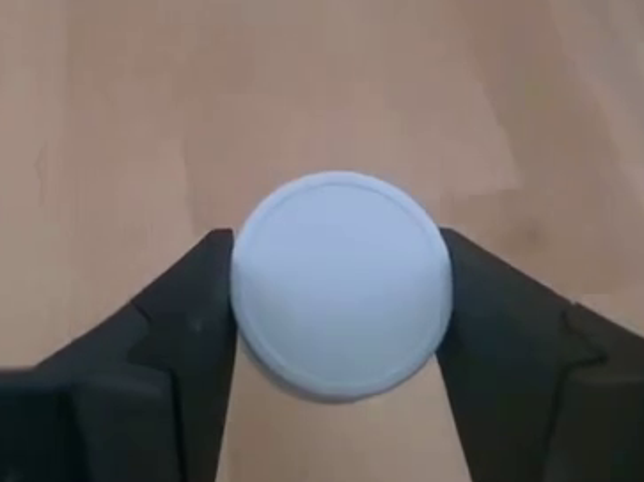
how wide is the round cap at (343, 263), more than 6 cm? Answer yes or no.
no

